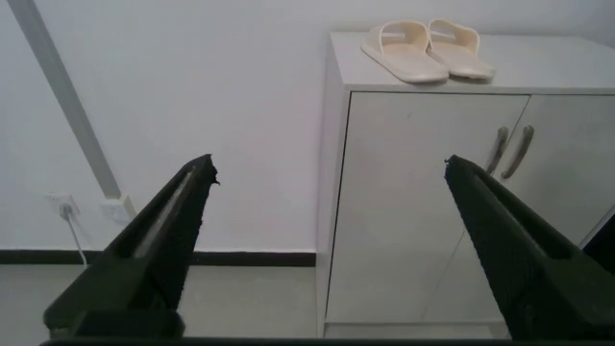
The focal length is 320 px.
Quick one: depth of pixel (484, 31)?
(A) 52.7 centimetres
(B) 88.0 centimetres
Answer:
(A)
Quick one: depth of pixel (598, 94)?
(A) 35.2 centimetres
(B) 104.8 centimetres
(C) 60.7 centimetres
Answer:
(A)
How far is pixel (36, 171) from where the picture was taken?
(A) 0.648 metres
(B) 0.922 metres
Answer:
(A)
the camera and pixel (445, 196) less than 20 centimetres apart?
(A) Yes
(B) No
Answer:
(B)
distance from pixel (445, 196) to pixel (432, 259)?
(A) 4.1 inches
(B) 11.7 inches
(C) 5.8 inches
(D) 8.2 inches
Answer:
(C)
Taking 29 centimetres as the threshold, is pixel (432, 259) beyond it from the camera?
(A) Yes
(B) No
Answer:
(A)
